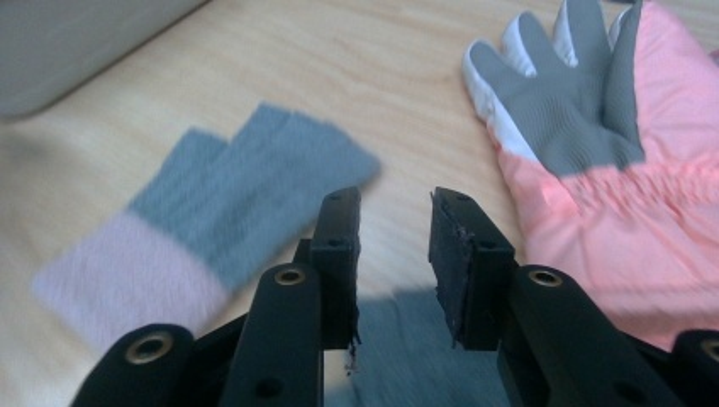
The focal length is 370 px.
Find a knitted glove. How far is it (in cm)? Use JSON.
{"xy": [229, 211], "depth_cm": 18.5}
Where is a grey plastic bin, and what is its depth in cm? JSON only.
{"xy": [77, 43], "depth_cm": 25.7}
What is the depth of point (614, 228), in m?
0.129
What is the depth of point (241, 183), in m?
0.195
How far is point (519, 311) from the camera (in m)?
0.066
